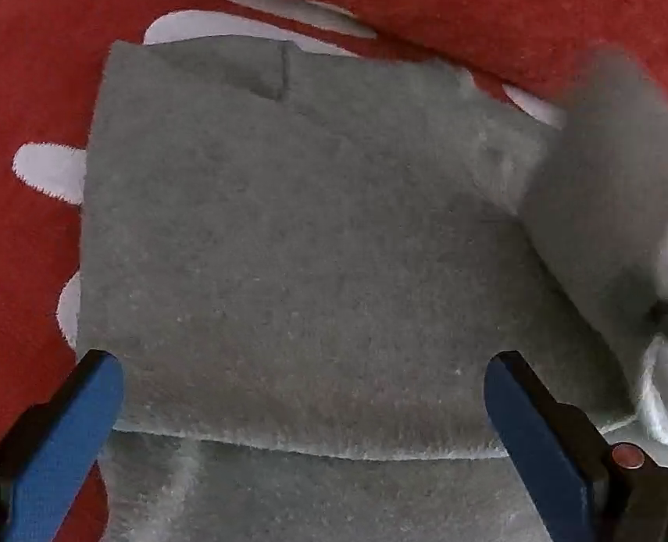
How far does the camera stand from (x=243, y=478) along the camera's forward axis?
15.7 centimetres

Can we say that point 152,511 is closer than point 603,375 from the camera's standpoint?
Yes

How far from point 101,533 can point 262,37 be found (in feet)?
0.74

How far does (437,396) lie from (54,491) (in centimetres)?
13.6

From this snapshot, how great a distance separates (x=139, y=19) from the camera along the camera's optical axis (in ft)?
0.67

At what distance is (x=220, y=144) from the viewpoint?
186 mm

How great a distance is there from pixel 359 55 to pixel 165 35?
0.11 m

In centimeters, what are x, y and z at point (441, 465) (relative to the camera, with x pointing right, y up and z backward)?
(4.4, -7.9, -18.2)

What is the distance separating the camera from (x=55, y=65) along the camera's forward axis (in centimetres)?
18.5

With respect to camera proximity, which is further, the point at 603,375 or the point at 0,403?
the point at 603,375

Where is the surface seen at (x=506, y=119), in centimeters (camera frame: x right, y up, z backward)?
(10.8, 9.1, -27.5)

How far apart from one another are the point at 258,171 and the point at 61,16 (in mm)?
137

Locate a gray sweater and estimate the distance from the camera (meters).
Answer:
(300,251), 0.185 meters

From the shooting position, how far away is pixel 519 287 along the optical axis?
224 mm

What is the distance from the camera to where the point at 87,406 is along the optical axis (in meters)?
0.09

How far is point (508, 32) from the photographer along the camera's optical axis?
22.7cm

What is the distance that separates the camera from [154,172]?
173 millimetres
